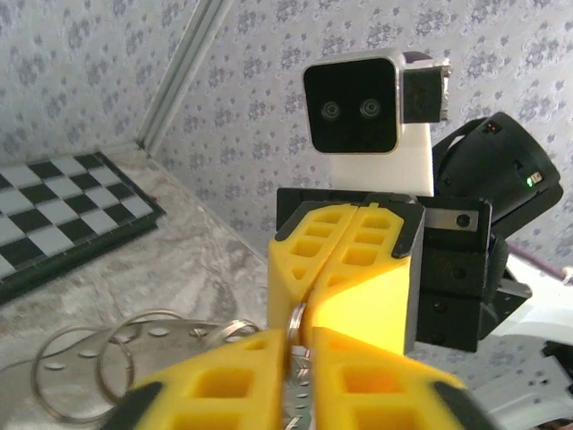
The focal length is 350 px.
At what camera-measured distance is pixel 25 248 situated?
0.44m

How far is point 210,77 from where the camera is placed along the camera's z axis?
772mm

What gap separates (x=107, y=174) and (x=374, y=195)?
59.6 centimetres

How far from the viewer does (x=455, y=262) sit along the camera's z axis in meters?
0.16

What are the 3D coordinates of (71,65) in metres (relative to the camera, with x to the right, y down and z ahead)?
(-0.351, -0.239, 0.555)

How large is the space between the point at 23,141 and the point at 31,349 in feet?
1.19

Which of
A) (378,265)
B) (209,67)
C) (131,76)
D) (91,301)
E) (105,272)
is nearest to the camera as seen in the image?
(378,265)

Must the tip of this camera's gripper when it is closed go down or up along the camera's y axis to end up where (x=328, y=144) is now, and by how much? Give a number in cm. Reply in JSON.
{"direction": "up", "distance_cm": 6.9}

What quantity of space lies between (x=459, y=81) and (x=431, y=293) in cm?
58.5

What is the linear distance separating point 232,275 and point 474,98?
21.82 inches

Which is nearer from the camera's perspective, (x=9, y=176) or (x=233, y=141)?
(x=9, y=176)

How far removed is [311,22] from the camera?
670 millimetres

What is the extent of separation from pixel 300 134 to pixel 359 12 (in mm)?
251

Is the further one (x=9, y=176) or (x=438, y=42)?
(x=438, y=42)

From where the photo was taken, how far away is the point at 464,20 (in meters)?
0.59

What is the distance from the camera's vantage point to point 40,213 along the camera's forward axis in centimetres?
49.1

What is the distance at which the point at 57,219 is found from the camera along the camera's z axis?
50.0 centimetres

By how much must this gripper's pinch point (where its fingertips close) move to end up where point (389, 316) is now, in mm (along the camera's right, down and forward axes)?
(29, -4, 15)

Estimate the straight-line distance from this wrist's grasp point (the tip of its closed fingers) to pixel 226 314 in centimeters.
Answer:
55.1

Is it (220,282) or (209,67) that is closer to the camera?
(220,282)

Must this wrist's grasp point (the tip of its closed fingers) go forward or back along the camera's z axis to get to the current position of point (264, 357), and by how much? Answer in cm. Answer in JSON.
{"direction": "back", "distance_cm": 2.0}

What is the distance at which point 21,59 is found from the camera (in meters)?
0.48

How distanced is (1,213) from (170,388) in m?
0.54

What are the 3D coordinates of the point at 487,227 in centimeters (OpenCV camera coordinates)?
(8.8, 0.6, 15.6)

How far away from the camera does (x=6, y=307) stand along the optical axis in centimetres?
42.2

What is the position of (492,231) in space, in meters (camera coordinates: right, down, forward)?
(0.134, 0.011, 0.231)

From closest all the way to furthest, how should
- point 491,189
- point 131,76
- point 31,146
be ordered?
point 491,189, point 31,146, point 131,76
